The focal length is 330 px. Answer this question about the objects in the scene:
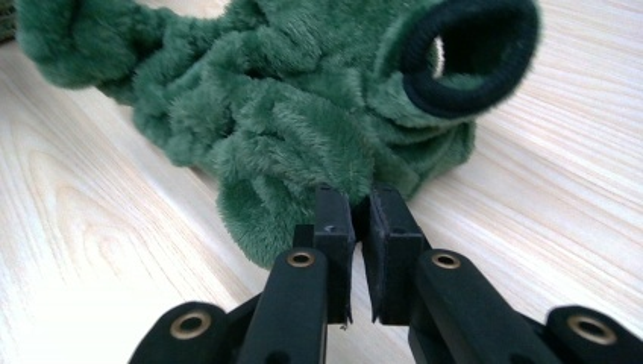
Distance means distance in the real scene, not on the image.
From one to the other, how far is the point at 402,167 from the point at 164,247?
121 mm

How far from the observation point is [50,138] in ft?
0.70

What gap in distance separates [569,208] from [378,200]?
0.14 metres

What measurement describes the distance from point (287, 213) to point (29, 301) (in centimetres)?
13.7

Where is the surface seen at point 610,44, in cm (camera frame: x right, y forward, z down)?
(22.2, 25.1, -10.5)

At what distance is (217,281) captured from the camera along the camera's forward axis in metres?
0.15

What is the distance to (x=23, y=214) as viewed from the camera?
0.588ft

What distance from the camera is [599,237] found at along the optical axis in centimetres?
15.9

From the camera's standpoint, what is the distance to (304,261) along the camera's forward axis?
70mm

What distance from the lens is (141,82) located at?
17.1cm

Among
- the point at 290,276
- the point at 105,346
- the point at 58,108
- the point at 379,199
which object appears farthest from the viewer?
the point at 58,108

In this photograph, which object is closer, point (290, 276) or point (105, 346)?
point (290, 276)

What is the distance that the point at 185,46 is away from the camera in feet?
0.53

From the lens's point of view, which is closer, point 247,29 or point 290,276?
point 290,276

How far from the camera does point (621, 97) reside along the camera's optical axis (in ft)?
0.71

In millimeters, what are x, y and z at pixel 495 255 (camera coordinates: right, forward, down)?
(83, 155, 35)

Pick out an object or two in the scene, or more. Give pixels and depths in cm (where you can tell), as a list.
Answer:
- plush (304, 129): 9.9 cm
- black cuff (463, 52)

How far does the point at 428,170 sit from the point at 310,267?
0.10m
